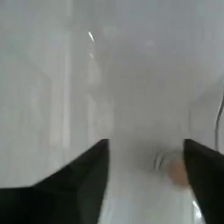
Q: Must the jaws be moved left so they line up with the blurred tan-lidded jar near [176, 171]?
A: No
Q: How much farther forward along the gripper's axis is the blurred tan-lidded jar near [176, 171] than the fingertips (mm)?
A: It's 72mm.
